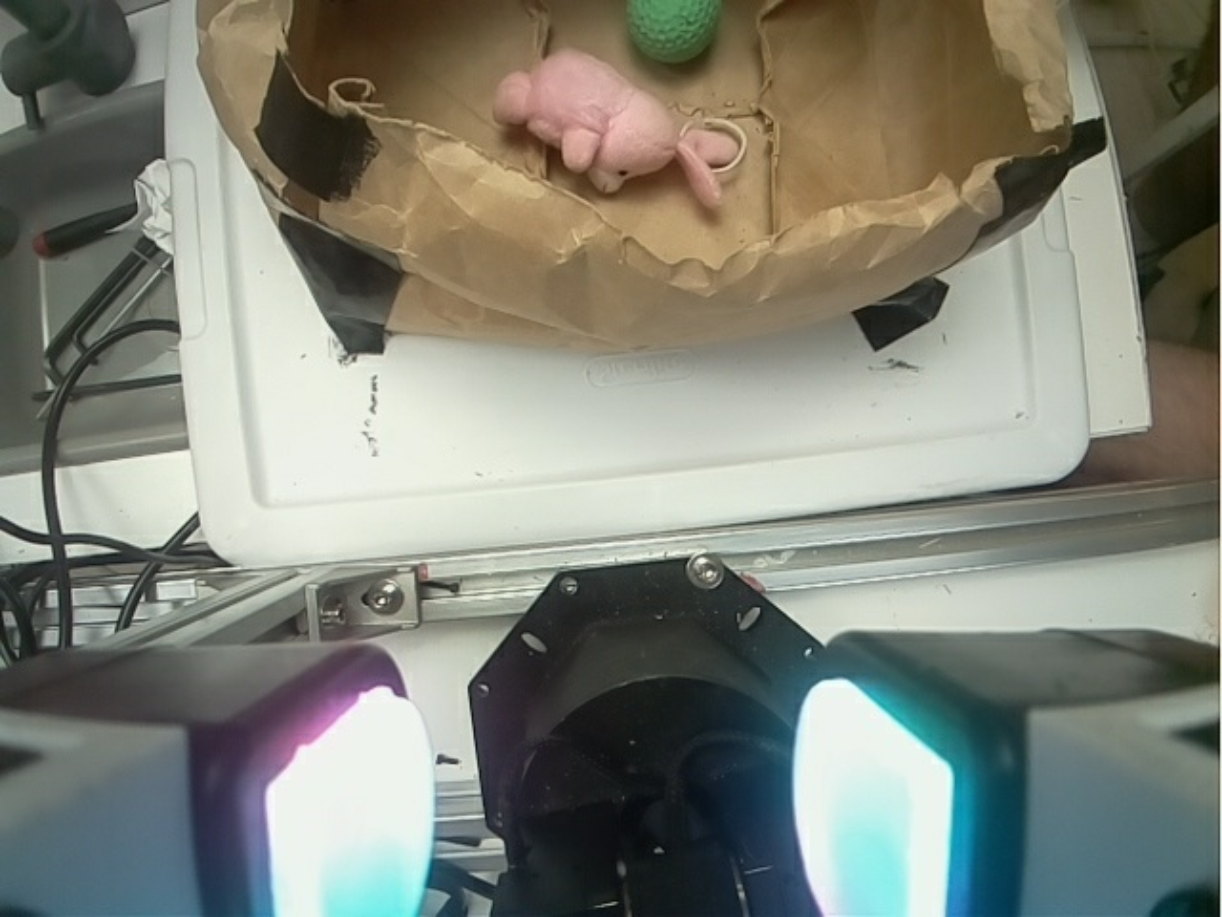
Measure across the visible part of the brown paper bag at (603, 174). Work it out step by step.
Actual size ~ 22.7 cm
Edges: (256, 174), (1062, 174)
Size in the image = 1062 - 256 = 806 px
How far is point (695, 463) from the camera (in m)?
0.292
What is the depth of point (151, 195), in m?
0.346
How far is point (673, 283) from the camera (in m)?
0.154
